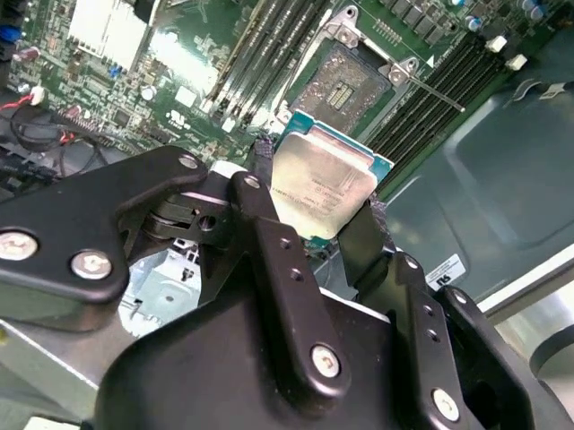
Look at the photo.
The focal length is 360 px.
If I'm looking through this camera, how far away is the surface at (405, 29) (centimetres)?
23.6 cm
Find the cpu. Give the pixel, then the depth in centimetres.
(327, 184), 14.4 cm
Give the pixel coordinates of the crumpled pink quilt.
can't see any crumpled pink quilt
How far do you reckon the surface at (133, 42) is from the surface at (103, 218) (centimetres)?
22.0 cm
